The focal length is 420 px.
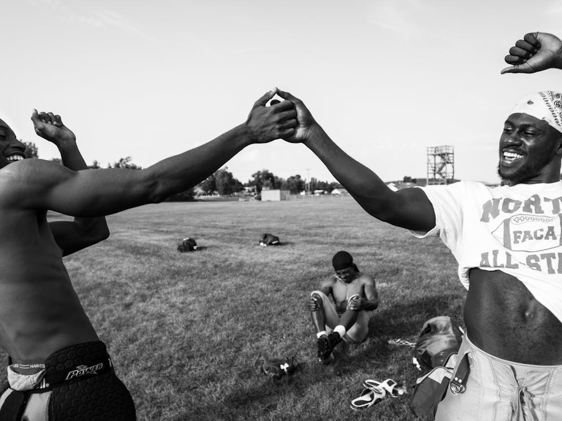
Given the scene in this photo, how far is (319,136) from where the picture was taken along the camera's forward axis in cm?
254

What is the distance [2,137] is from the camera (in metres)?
2.66

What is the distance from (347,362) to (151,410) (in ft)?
8.13

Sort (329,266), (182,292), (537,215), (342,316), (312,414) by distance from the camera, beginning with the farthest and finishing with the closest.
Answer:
(329,266), (182,292), (342,316), (312,414), (537,215)

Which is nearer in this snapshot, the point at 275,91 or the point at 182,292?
the point at 275,91

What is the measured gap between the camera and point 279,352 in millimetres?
6060

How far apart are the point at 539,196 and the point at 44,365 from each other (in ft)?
9.23

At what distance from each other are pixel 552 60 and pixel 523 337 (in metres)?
1.49

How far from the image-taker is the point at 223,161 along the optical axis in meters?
2.47

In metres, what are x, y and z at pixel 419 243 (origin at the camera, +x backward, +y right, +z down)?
(-15.08, 5.08, 1.21)

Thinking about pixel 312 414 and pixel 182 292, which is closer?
pixel 312 414

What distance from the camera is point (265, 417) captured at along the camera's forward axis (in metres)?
4.43

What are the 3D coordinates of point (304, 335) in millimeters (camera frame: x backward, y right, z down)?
(-6613, 376, 1995)

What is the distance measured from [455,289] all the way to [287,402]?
5484mm

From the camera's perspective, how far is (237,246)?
55.2 feet

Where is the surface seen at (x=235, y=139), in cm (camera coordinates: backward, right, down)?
(-258, -27, -42)

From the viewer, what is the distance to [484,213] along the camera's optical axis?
234 cm

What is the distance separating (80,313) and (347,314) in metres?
4.22

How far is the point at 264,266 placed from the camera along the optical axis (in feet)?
40.9

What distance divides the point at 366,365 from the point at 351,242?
11.5 metres

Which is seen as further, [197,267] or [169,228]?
[169,228]

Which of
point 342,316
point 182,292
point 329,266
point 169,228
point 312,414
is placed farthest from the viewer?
point 169,228

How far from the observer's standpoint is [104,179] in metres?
2.26
